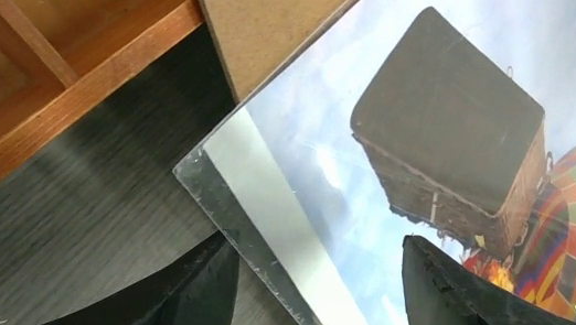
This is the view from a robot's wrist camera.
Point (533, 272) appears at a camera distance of thirty-three centimetres.
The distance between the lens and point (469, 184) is twenty-three centimetres.
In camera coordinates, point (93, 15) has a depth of fourteen centimetres.
